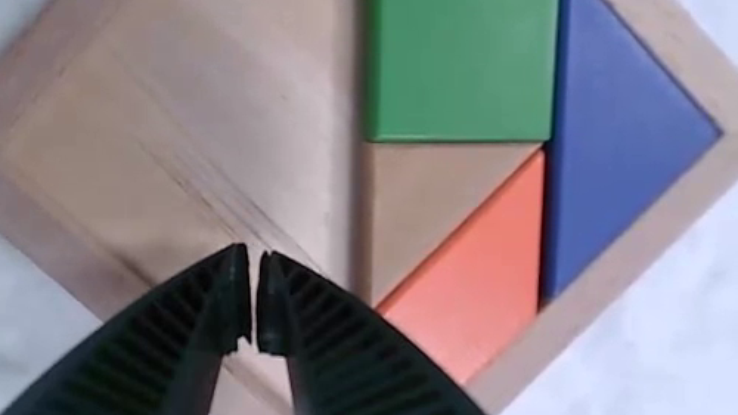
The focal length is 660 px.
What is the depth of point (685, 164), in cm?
13.2
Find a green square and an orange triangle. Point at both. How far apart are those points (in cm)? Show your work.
Green square: pixel (461, 24), depth ~ 12.5 cm
Orange triangle: pixel (467, 300), depth ~ 13.2 cm
Difference across the image ~ 5.3 cm
Depth difference = 13.2 - 12.5 = 0.7 cm
Straight-line distance = sqrt(difference across the image**2 + depth difference**2) = sqrt(5.3**2 + 0.7**2) = 5.3 cm
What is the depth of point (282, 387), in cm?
13.9
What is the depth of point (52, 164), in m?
0.130
